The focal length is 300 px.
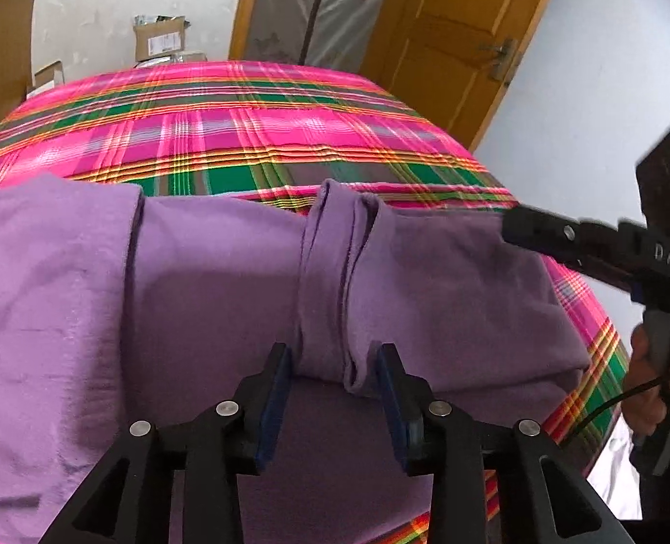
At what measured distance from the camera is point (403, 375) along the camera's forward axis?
0.093 m

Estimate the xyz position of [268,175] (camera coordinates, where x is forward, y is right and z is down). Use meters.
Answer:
(0.223, -0.053, -0.076)

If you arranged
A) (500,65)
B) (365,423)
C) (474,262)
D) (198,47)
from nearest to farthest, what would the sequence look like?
(365,423) → (474,262) → (500,65) → (198,47)

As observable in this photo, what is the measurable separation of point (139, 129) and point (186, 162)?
0.321 feet

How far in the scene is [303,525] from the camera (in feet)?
0.262

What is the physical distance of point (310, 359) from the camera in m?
0.120

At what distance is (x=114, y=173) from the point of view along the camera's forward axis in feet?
0.602

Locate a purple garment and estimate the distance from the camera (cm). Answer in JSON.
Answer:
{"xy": [223, 290], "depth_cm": 13.2}

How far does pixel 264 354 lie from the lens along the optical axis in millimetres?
120

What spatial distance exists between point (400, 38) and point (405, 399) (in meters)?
1.679

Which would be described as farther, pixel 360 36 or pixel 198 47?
pixel 360 36

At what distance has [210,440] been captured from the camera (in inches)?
2.42

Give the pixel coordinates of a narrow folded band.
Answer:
[335, 280]

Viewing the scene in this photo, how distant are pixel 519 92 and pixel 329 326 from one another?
3.852 feet

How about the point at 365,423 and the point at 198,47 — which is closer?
the point at 365,423

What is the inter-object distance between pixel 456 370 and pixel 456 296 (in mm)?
42

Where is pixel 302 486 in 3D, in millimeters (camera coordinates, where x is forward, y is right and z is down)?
(91, -12, 80)

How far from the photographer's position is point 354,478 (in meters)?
0.097

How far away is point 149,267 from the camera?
0.415ft

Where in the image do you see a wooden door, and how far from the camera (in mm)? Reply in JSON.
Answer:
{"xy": [461, 38], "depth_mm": 840}
